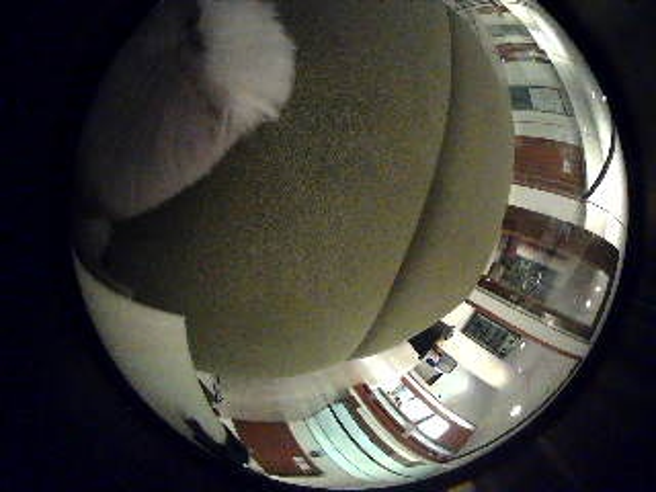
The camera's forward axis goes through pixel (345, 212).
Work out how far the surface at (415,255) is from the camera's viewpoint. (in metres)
0.146 metres
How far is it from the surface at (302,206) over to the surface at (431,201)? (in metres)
0.119 metres
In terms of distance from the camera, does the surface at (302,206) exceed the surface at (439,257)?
no
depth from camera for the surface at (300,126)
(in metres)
0.071 metres
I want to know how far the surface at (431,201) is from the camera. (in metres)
0.137 metres
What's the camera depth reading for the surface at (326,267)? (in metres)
0.100 metres
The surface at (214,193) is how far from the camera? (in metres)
0.059 metres
